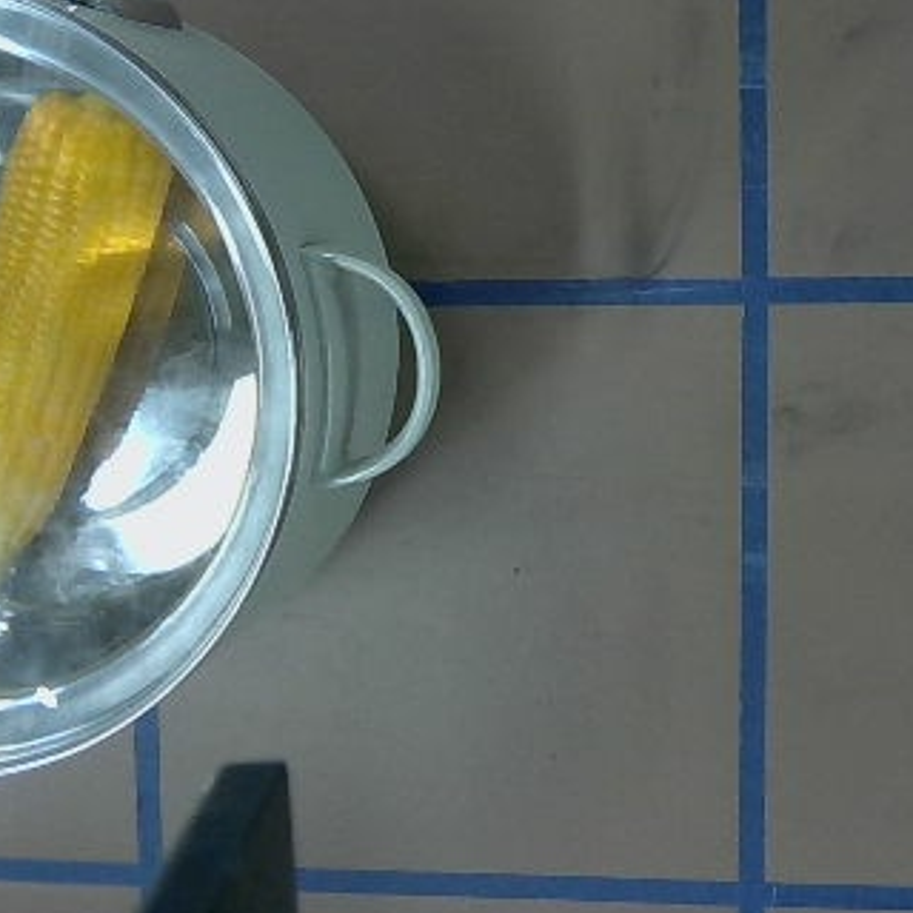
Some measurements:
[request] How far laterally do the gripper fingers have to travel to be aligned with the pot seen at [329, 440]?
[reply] 91 millimeters to the left to line up with the pot seen at [329, 440].
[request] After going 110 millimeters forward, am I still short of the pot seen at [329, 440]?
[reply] yes
